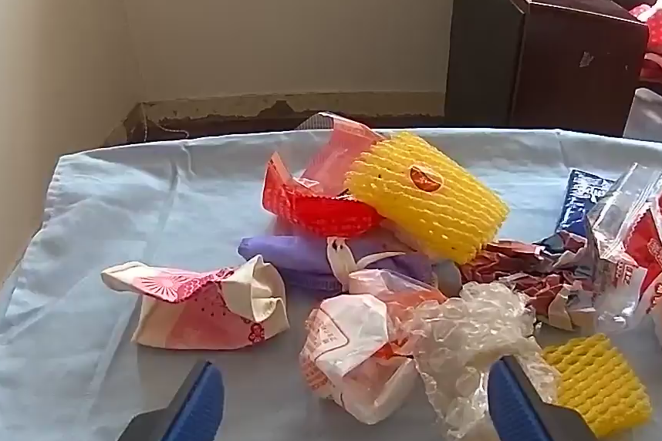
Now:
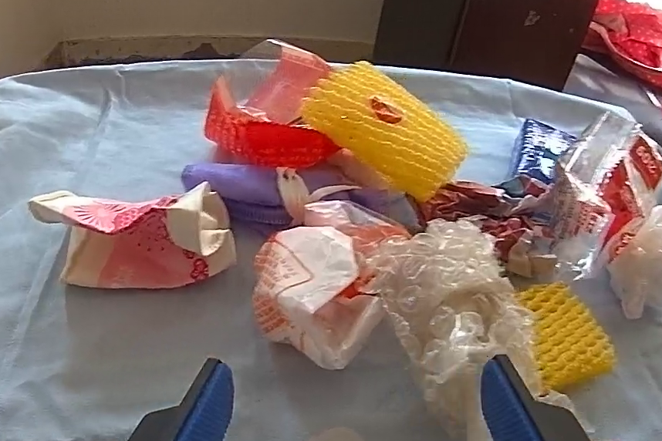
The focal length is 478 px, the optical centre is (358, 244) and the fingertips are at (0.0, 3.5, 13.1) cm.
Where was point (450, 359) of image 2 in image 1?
[470, 416]
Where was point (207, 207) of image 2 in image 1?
[260, 277]
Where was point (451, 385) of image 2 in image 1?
[473, 440]
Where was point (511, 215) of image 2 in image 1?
[552, 271]
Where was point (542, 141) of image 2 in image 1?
[586, 193]
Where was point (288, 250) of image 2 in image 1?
[330, 317]
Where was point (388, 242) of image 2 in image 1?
[423, 307]
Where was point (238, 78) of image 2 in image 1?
[297, 148]
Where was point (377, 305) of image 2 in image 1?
[410, 366]
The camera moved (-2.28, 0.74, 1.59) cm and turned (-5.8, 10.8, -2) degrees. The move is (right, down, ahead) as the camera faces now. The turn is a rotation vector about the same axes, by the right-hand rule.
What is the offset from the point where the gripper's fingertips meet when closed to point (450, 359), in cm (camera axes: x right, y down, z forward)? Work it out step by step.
In image 1: (470, 416)
Lens distortion: significant, but it mostly cancels in the depth
With the camera's turn undone = (470, 416) rotated by (5.8, -10.8, 2) degrees = (371, 362)
Disparity in x = 371 − 450 = -79 px
Pixels from centre = 371 − 358 = 13 px
Depth = (focal length × move right − pixels from centre × move ahead) / disparity = (478 × (-2.28) − 13 × 1.59) / (-79) = (-1089.84 − 20.67) / (-79) = -1110.51 / (-79) = 14.1 cm
Right of the camera = (x − centre x) × depth / focal length = (450 − 358) × 14.1 / 478 = 2.7 cm
Down from the camera = (y − centre y) × depth / focal length = (359 − 244) × 14.1 / 478 = 3.4 cm
From the fingertips = (right, down, depth) − fingertips = (2.7, 3.4, 14.1) − (0.0, 3.5, 13.1) = (2.7, -0.1, 1.0) cm
Between the fingers? maybe
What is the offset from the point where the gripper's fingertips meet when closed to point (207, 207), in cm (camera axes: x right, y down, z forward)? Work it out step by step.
In image 1: (260, 277)
Lens distortion: too large to triangulate
Depth ≈ 20.0 cm
Right of the camera ≈ -6.6 cm
Down from the camera ≈ -1.7 cm
From the fingertips = (right, down, depth) − fingertips = (-6.6, -1.7, 20.0) − (0.0, 3.5, 13.1) = (-6.6, -5.2, 6.9) cm
Between the fingers? no
